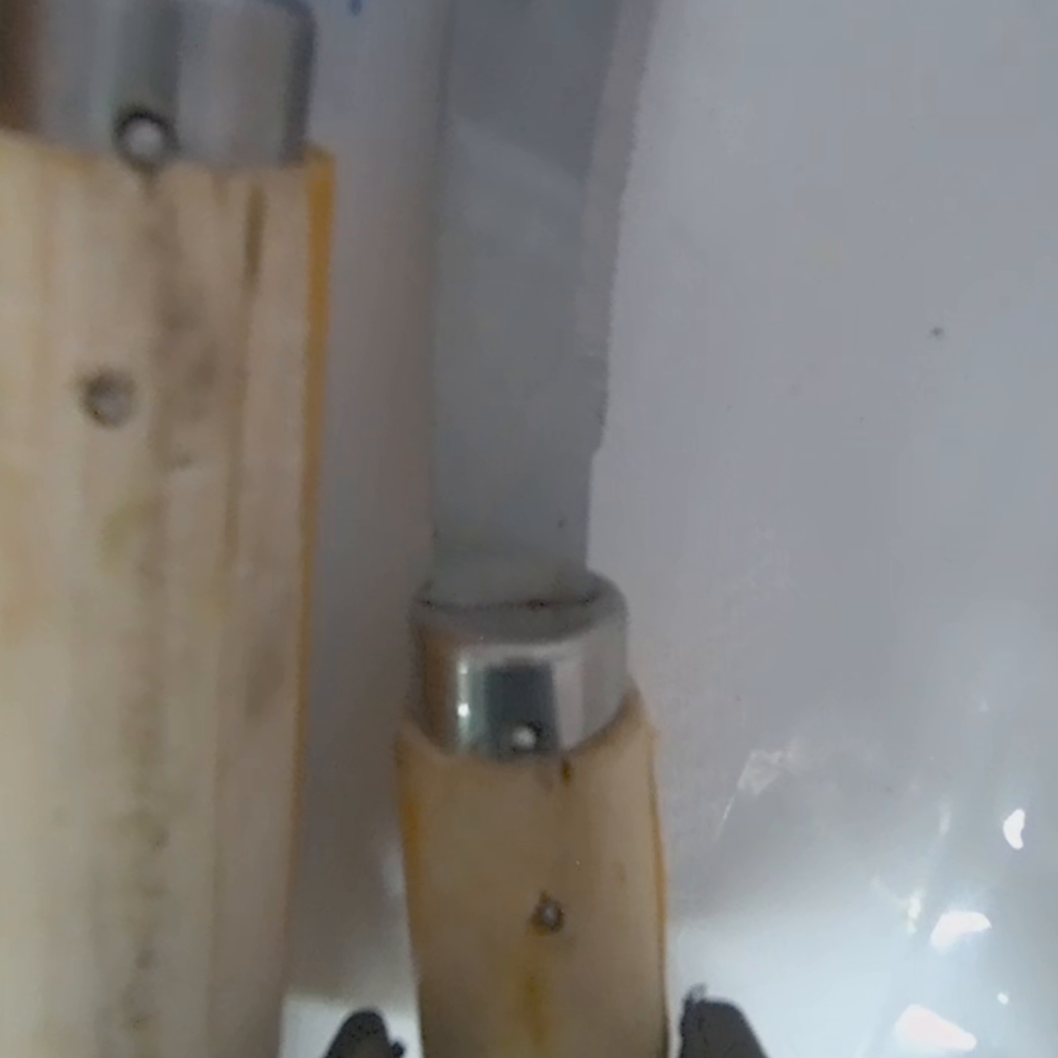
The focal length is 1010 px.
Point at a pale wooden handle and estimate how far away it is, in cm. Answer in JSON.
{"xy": [532, 841], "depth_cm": 8.3}
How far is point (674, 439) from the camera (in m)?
0.09
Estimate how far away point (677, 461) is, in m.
0.09
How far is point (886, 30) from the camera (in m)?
0.08
